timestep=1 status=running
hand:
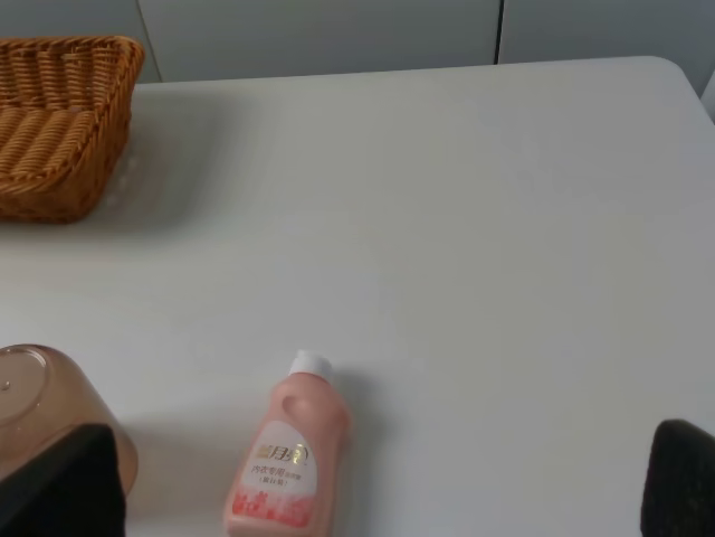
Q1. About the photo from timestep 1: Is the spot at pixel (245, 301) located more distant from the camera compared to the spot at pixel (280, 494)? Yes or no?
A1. yes

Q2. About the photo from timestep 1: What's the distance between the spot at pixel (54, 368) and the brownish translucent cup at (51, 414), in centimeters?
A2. 2.1 cm

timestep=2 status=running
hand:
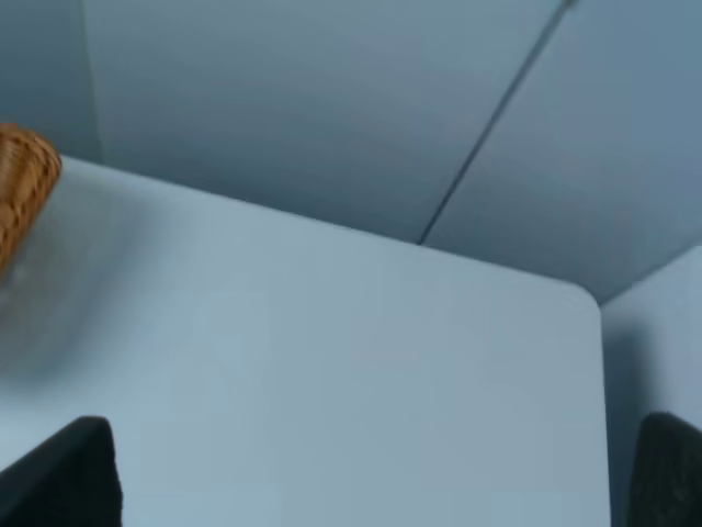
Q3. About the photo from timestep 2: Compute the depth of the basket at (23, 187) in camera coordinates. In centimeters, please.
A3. 51.9 cm

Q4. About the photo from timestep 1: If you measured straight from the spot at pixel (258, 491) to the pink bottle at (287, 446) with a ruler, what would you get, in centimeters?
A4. 2.6 cm

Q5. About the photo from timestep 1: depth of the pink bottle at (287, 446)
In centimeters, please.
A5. 34.8 cm

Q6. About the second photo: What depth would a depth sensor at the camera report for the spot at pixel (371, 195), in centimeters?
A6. 73.0 cm

